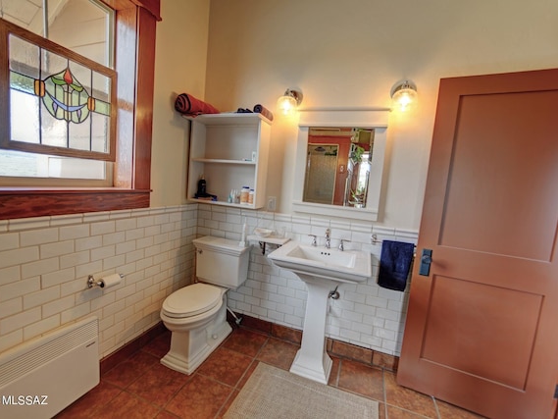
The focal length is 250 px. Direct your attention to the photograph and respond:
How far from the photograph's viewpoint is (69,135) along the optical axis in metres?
1.40

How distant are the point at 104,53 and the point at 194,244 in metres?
1.56

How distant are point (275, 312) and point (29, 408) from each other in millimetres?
1564

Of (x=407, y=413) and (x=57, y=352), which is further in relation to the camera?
(x=407, y=413)

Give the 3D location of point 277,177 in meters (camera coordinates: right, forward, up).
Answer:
(-0.02, 2.13, 0.28)

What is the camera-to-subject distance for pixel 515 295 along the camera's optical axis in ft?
4.97

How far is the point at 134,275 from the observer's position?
1.83m

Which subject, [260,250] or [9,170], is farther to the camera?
[260,250]

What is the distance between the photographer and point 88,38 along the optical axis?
163 centimetres

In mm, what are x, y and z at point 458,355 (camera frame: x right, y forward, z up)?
(1187, 1655, -968)

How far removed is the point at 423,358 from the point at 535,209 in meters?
1.18

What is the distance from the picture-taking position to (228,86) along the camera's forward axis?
2.22m

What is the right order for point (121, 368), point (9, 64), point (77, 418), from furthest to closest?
point (121, 368), point (77, 418), point (9, 64)

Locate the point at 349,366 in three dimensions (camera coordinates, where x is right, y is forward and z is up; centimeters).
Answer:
(55, 195, -123)

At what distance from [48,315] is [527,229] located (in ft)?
9.02

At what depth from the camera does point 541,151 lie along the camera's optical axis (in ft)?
4.66

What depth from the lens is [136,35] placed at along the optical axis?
1.61m

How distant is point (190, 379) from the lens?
5.64ft

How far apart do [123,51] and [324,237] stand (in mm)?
1942

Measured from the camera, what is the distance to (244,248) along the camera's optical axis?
2085 mm

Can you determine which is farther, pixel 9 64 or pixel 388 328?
pixel 388 328

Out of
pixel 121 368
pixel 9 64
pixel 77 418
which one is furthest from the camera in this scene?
pixel 121 368

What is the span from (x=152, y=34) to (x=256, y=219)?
1.53m
